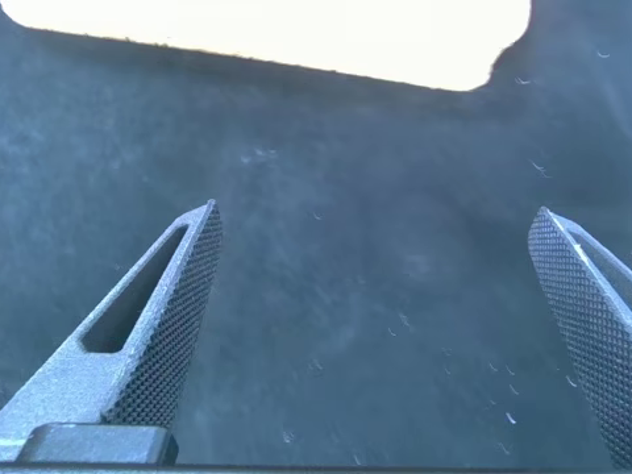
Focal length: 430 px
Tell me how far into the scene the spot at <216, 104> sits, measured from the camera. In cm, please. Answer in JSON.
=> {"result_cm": 34.5}
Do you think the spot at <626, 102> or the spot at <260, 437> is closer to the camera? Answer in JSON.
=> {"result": "spot at <260, 437>"}
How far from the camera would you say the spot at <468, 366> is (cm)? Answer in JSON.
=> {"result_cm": 30.7}
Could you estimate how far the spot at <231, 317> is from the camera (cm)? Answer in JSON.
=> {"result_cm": 31.0}
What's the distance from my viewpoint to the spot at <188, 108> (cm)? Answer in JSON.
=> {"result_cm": 34.4}
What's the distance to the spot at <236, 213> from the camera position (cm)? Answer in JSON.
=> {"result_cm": 32.7}
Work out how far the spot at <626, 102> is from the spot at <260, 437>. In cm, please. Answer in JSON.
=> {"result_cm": 41.1}
